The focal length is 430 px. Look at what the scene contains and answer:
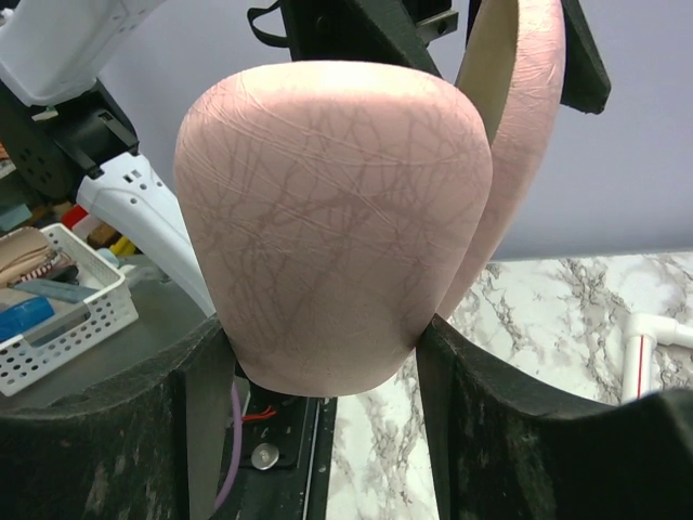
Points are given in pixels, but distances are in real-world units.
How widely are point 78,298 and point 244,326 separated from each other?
2.034ft

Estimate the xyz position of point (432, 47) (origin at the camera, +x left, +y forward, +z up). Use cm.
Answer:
(-10.7, 54.8, 28.0)

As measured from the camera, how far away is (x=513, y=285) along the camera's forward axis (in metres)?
0.63

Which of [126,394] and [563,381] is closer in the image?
[126,394]

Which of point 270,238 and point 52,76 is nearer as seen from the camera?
point 270,238

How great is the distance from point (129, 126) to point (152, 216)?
0.10 meters

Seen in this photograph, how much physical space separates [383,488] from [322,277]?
0.40 meters

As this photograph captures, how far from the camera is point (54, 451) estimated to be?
2.09 inches

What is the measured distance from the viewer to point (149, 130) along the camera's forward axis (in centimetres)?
63.6

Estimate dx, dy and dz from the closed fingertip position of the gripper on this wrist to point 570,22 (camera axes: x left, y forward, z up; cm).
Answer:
(-8.6, 0.3, 10.7)

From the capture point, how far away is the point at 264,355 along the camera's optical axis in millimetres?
118

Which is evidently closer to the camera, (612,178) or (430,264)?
(430,264)

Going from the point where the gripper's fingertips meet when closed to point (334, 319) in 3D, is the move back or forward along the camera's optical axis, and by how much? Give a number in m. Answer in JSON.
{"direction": "back", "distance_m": 0.052}

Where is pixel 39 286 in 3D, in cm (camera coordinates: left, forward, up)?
(47.6, 64.3, -3.6)

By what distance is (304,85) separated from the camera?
62mm

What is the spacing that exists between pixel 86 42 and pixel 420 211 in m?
0.33

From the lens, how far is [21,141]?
1.191 feet

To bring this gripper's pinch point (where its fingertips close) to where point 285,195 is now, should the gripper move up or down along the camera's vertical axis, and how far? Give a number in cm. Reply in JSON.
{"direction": "up", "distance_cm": 3.1}

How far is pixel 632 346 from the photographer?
18.94 inches

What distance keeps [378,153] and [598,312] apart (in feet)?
1.98

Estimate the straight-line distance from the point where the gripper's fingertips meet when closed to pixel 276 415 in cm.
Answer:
38.6

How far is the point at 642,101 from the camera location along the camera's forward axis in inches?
22.53

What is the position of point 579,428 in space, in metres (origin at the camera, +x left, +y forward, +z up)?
(-0.025, 0.045, -0.018)

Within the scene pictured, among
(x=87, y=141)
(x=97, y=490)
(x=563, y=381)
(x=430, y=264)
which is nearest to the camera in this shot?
(x=97, y=490)

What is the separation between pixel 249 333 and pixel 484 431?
6.2 centimetres

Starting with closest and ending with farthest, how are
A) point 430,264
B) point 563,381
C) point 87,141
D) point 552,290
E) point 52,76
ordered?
1. point 430,264
2. point 52,76
3. point 87,141
4. point 563,381
5. point 552,290

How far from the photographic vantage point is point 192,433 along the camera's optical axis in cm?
9.7
